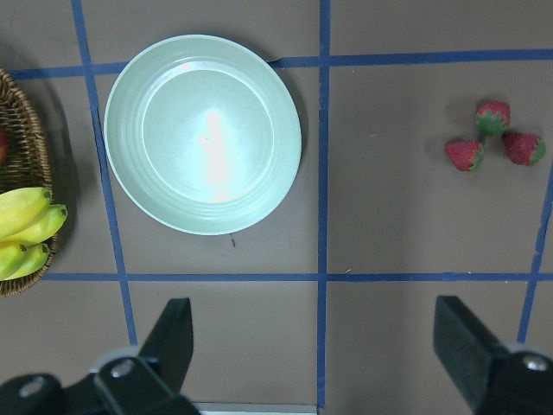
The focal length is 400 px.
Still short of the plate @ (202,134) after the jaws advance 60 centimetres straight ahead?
nope
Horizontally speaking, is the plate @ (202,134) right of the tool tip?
nope
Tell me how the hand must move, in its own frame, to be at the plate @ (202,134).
left: 10.1 centimetres, up: 5.8 centimetres, forward: 27.2 centimetres
